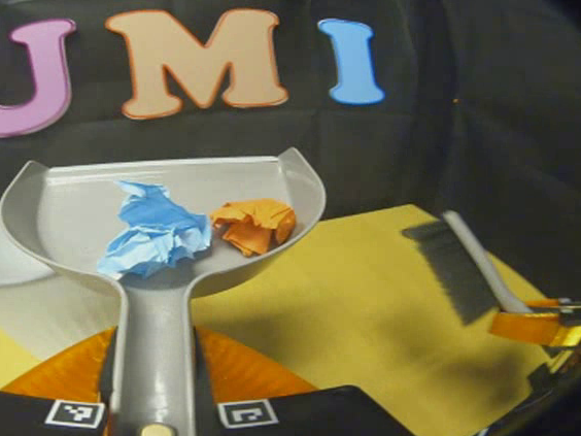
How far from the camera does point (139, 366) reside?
10.3cm

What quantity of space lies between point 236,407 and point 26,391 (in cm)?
6.1

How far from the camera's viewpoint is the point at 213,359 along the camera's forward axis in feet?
0.345

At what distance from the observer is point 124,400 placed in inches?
3.18

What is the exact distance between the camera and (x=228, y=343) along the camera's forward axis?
11.9 centimetres

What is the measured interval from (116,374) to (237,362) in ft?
0.136

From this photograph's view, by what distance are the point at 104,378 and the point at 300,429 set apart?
0.063m

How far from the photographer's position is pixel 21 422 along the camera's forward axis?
0.043m

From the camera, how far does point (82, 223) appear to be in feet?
0.609

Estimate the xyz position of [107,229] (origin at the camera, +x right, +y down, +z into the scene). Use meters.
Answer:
(-0.117, 0.009, 0.189)

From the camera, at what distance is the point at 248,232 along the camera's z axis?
201mm

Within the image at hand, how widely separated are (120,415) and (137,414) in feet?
0.048

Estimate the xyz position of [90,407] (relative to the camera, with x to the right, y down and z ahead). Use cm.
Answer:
(-4.3, 5.5, 5.8)

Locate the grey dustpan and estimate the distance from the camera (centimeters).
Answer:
(80,210), 19.1 centimeters

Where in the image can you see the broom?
[462,268]

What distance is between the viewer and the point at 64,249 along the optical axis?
16.7 centimetres

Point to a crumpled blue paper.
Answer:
[150,232]

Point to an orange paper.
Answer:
[258,225]
